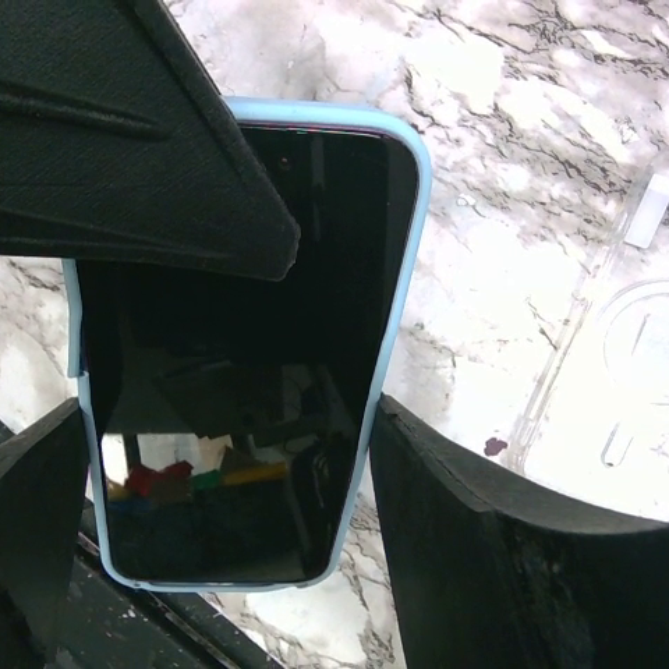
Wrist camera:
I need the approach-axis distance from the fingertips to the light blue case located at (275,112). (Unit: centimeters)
approx. 1.7 cm
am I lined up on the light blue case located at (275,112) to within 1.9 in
no
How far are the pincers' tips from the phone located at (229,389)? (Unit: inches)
approx. 0.7 in
